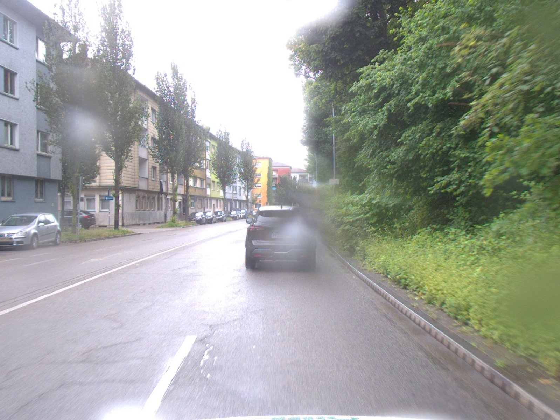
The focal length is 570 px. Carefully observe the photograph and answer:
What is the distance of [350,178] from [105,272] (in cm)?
2898

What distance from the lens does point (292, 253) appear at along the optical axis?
44.2 ft

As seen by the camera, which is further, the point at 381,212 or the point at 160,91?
the point at 160,91

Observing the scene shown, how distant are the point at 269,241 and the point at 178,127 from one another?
41.0m

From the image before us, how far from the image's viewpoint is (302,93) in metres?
46.1

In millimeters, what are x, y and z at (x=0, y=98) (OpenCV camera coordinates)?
(-14733, -5596, 29871)

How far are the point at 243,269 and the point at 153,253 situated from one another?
6.17 m

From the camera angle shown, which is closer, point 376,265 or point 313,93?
point 376,265

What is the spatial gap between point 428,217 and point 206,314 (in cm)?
1229

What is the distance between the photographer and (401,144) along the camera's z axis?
16.2 meters

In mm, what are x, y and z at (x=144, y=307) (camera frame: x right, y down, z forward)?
(-2101, 1446, 8794)

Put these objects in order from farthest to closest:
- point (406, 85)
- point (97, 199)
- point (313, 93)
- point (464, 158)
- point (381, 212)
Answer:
point (97, 199) > point (313, 93) > point (381, 212) > point (406, 85) > point (464, 158)

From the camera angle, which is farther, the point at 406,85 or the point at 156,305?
the point at 406,85

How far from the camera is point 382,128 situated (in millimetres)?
15157

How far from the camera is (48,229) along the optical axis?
2491 cm

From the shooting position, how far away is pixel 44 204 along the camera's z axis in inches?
1391

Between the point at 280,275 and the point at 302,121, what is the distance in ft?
114

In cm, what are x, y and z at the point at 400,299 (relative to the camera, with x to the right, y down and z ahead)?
(195, 139, 916)

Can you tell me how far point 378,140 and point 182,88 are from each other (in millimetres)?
39581

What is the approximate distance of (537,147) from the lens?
5.84m

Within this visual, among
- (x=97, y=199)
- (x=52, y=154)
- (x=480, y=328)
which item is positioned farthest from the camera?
(x=97, y=199)

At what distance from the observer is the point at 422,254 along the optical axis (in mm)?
11432

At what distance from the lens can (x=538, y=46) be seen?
17.3 feet
